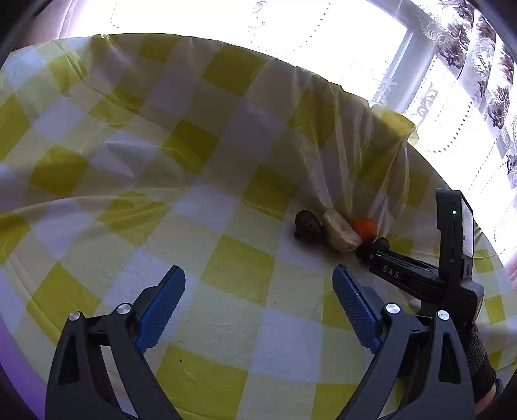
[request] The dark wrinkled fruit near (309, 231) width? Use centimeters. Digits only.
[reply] 3.1
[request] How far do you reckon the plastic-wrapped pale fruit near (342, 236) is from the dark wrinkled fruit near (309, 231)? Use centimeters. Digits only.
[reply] 3.7
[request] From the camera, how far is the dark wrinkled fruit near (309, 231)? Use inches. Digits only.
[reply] 8.4
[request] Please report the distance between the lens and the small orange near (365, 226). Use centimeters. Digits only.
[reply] 24.0
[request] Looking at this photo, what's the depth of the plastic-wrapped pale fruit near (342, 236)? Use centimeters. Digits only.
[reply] 20.7
